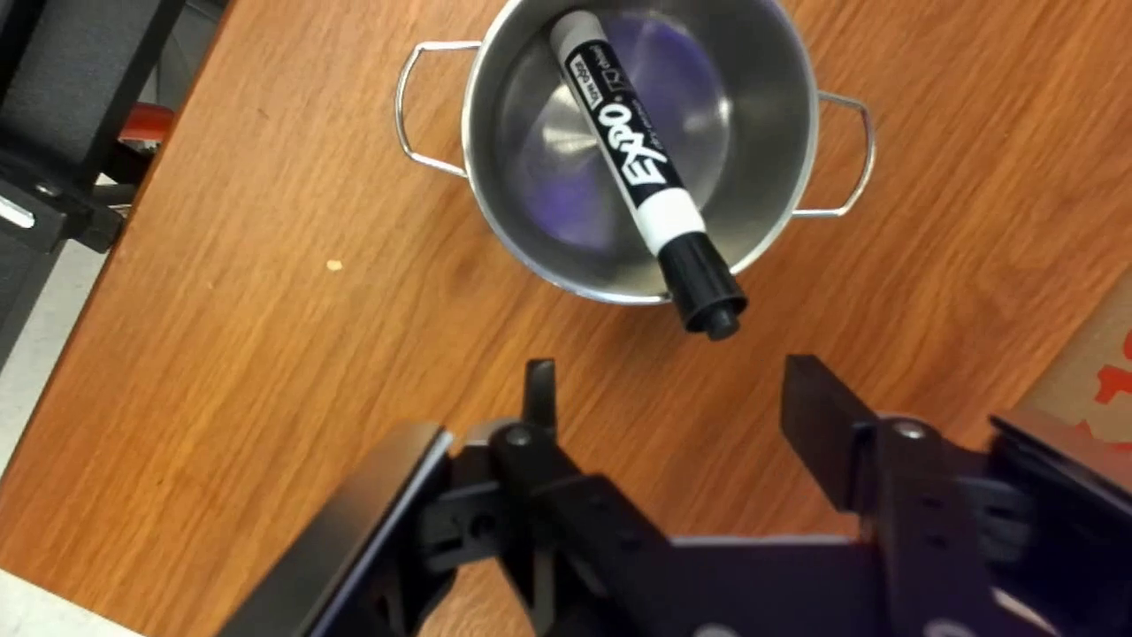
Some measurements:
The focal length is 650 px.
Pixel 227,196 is 0.0 cm above the table.
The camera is 25.0 cm above the table.
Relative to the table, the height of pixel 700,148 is 1.5 cm.
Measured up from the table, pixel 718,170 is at 1.8 cm.
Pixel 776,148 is 5.0 cm above the table.
